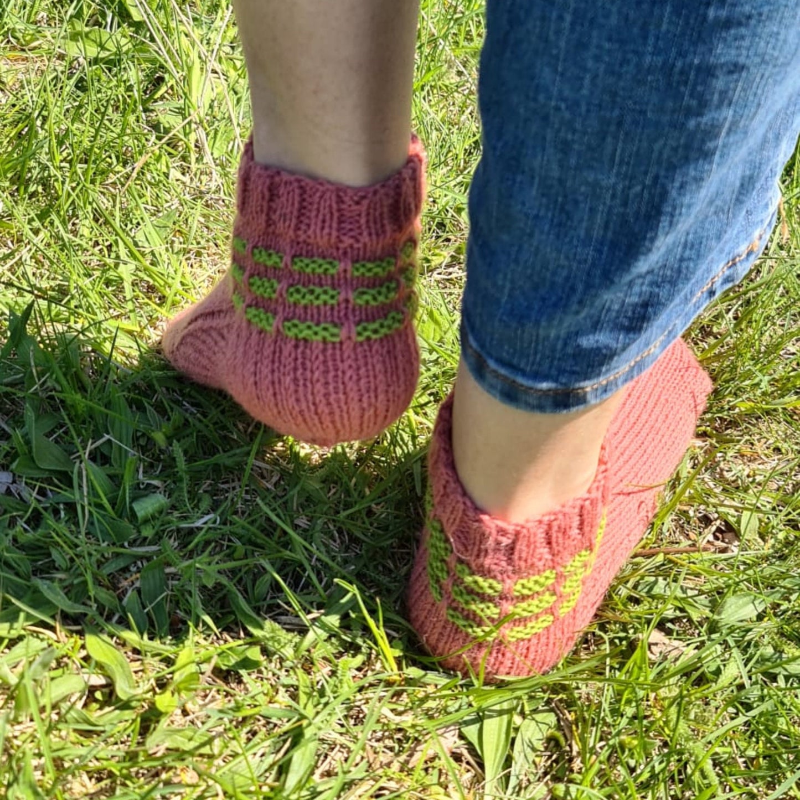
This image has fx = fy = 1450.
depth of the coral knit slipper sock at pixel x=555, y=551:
68.4 cm
